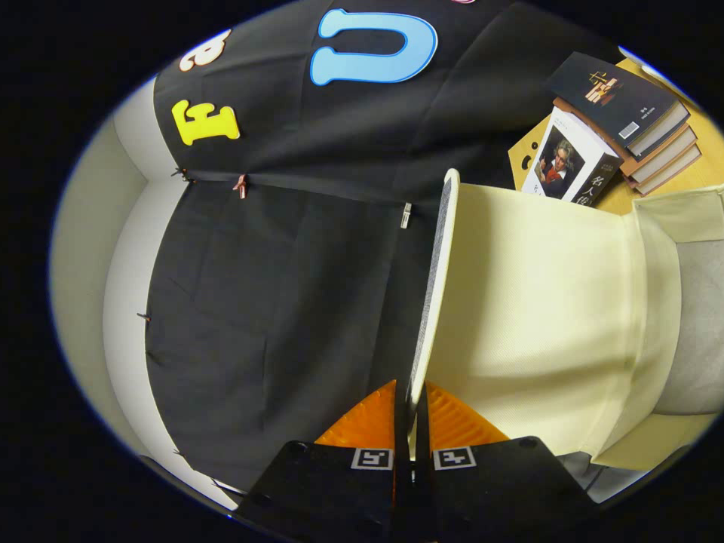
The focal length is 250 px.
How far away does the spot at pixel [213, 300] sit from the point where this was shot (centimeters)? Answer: About 79.3cm.
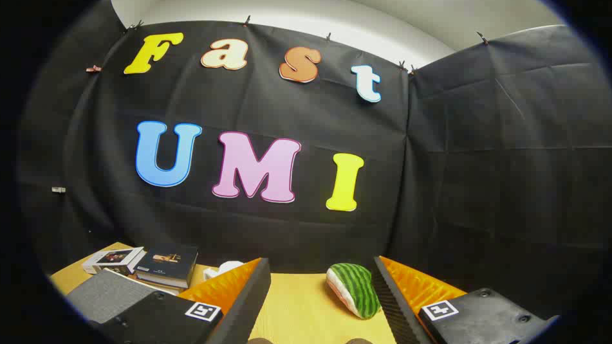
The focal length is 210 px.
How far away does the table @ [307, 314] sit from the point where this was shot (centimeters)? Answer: About 48.3cm.
